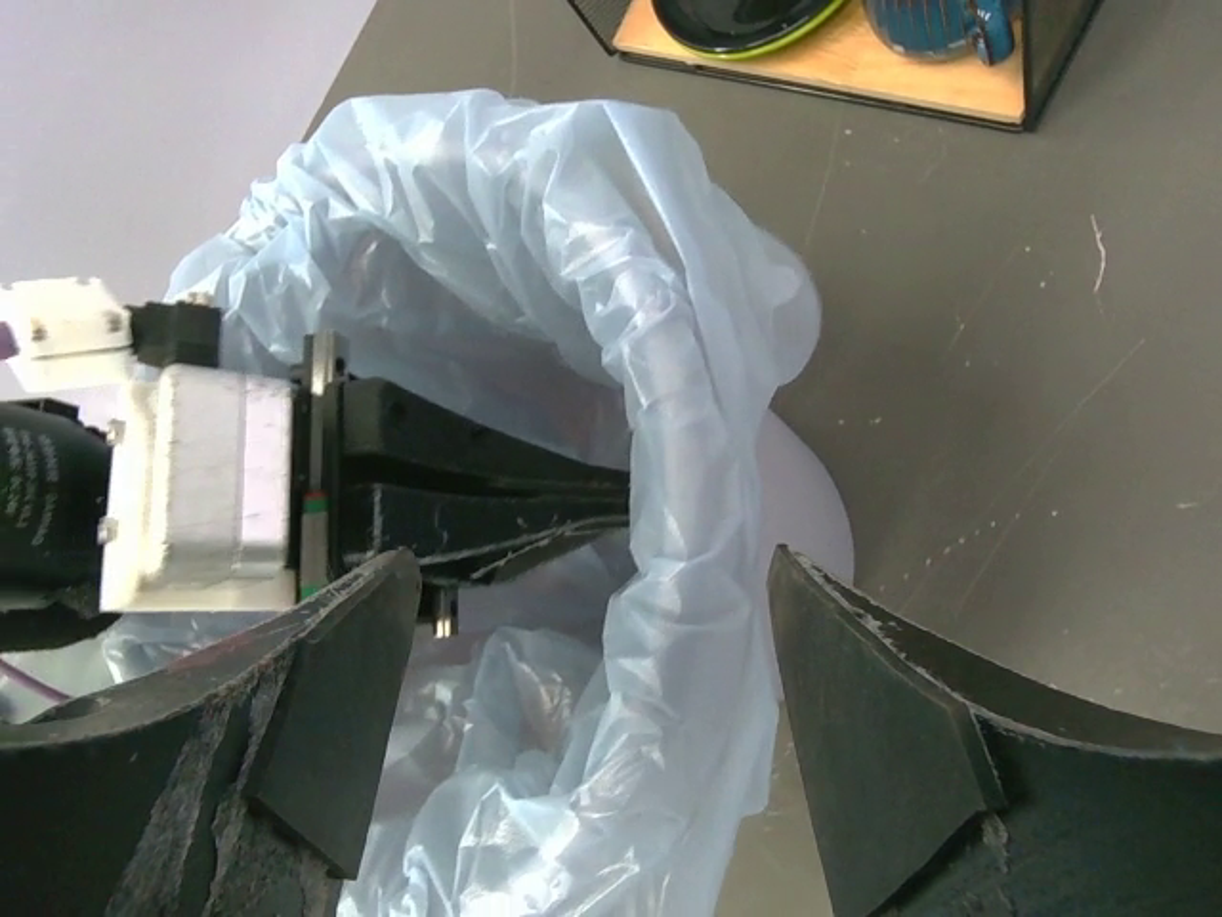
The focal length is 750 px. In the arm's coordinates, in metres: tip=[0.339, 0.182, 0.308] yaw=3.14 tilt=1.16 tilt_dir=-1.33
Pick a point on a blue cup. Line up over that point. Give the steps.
Blue cup: pixel (940, 29)
Where the gripper would land: (662, 577)
Gap right in the picture ~ 0.069 m
Gap up in the picture ~ 0.285 m
Picture right, in the arm's axes = (cos(yaw), sin(yaw)) = (cos(3.14), sin(3.14)) = (-1.000, 0.002)
Picture up, in the arm's axes = (-sin(yaw), cos(yaw)) = (-0.002, -1.000)
Move = gap right * picture right + gap up * picture up = 0.069 * (-1.000, 0.002) + 0.285 * (-0.002, -1.000) = (-0.070, -0.285) m
Goal = tip + move = (0.339, 0.182) + (-0.070, -0.285) = (0.269, -0.103) m
Distance to move = sqrt((-0.070)**2 + (-0.285)**2) = 0.293 m
Lined up to begin with (within 0.02 m)? 0.293 >= 0.02, so no
